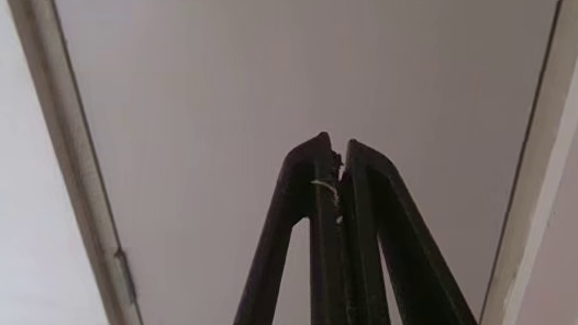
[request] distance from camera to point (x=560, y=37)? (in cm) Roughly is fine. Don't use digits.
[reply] Seventy-two centimetres.
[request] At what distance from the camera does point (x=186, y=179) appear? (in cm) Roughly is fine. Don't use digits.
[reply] Eighty-seven centimetres.
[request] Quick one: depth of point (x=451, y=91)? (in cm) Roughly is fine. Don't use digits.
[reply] Seventy-seven centimetres.
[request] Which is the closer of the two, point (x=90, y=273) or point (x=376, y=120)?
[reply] Point (x=376, y=120).
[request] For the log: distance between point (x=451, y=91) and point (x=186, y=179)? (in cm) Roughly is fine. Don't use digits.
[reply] Thirty-three centimetres.
